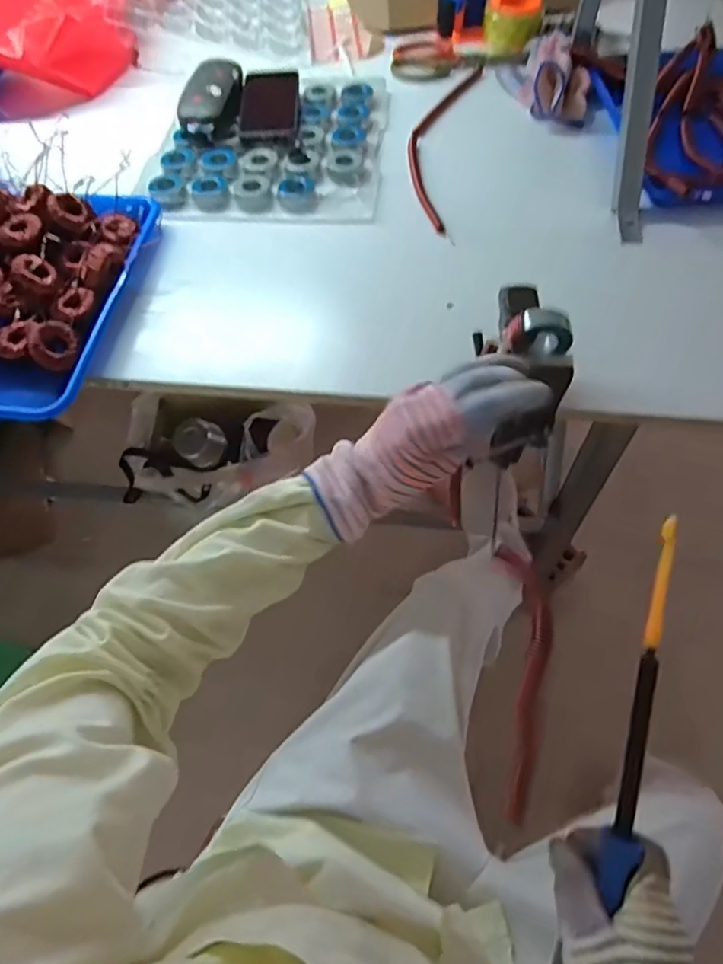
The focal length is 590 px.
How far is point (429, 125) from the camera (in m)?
0.775
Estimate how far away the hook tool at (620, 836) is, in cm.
33.1
